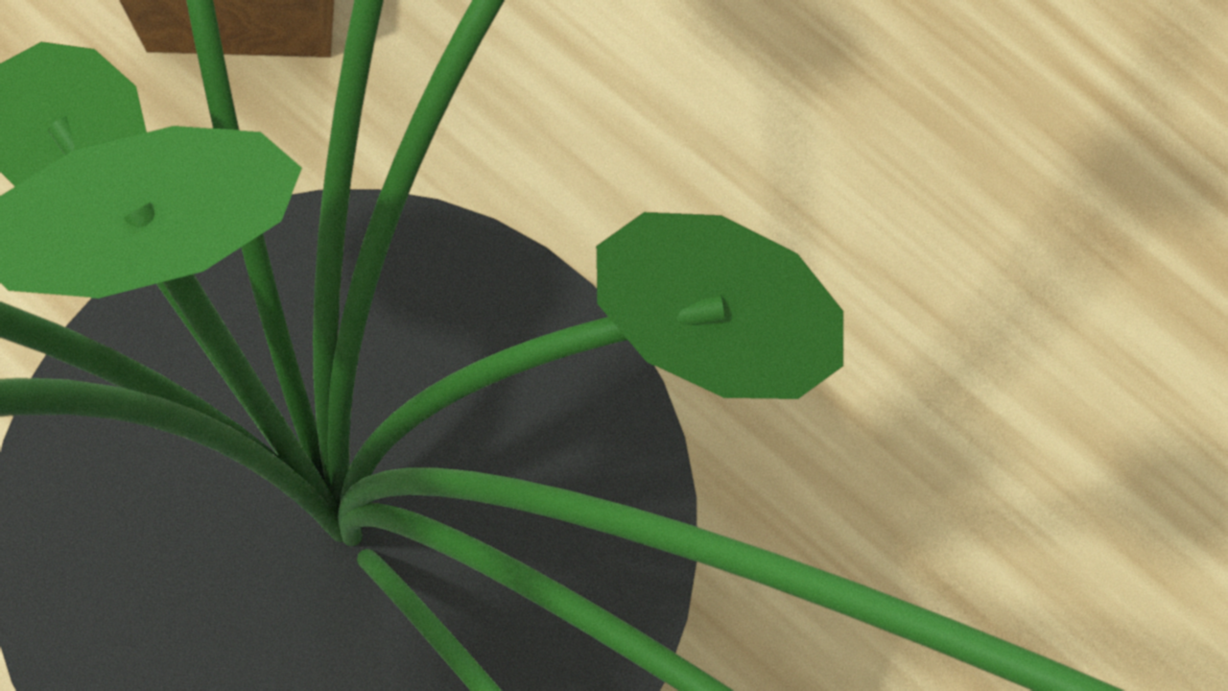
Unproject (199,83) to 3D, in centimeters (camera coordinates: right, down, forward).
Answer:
(-10.7, -6.7, 62.3)

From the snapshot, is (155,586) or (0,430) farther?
(0,430)

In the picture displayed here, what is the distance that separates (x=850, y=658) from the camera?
58.9cm

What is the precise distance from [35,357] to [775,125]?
0.196m

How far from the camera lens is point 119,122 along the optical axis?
0.350 metres

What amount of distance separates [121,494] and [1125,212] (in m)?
0.275

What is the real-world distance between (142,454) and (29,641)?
0.137 feet

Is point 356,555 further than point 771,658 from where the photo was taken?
No

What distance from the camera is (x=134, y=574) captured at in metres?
0.468

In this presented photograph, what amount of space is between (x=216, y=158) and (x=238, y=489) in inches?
6.82

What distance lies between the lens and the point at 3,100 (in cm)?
36.9

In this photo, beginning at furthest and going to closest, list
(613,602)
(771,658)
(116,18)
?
(116,18) > (771,658) > (613,602)

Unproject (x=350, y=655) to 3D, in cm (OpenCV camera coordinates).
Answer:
(-5.0, 5.9, 46.5)

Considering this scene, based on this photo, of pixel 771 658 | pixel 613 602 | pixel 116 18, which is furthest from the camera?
pixel 116 18

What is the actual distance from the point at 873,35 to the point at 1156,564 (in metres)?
0.153

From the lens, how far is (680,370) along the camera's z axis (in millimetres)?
347

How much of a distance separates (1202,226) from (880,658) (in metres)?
0.138

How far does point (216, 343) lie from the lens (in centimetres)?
33.4

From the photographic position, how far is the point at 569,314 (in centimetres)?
48.0

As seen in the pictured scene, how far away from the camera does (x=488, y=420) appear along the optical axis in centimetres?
47.5

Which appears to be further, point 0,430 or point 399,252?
point 0,430

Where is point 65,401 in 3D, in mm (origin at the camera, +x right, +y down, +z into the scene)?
(-60, 6, 267)

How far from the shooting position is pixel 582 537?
0.470m
